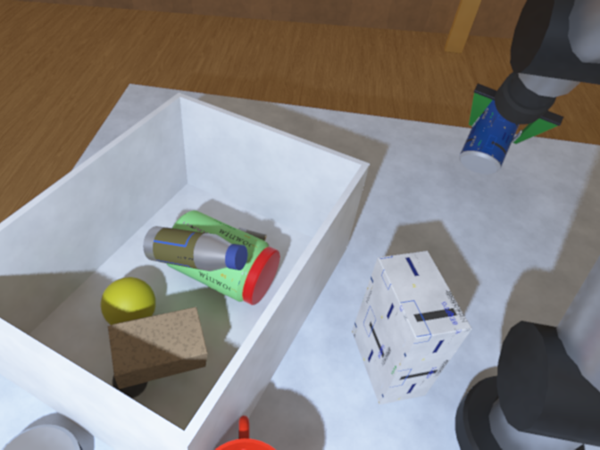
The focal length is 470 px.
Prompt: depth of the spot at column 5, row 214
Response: 179.0 cm

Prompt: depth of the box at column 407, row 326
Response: 47.3 cm

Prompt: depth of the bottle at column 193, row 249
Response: 54.4 cm

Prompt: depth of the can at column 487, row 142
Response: 75.5 cm

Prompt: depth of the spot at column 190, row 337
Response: 50.5 cm

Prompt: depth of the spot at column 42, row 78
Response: 247.0 cm

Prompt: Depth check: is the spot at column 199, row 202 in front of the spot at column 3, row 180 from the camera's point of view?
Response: yes

